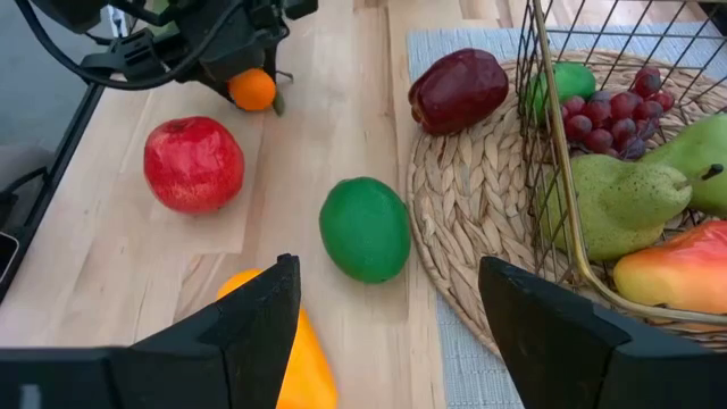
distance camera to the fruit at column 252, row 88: 35.6 centimetres
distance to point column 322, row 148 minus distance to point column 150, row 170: 8.3 centimetres
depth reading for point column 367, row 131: 37.5 centimetres
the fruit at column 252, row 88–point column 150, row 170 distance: 12.8 centimetres
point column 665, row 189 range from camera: 21.1 centimetres
